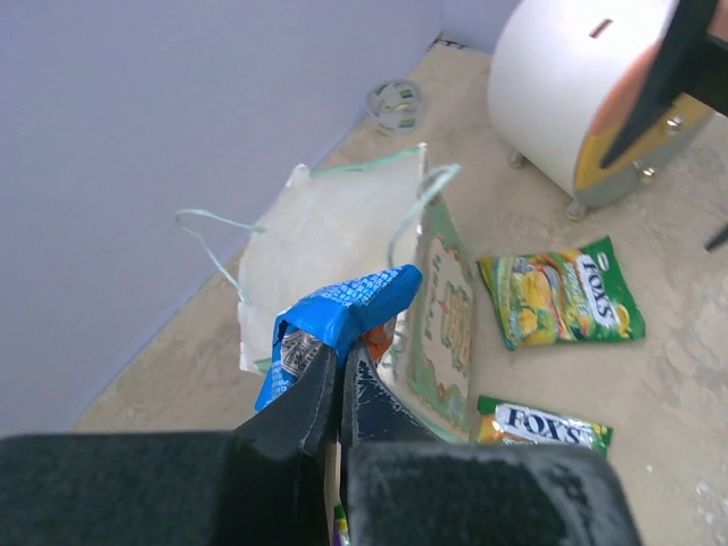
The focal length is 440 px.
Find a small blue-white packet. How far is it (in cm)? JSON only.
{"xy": [345, 309], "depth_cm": 13.0}
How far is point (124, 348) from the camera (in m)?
0.638
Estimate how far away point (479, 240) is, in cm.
62.3
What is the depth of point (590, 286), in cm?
53.2
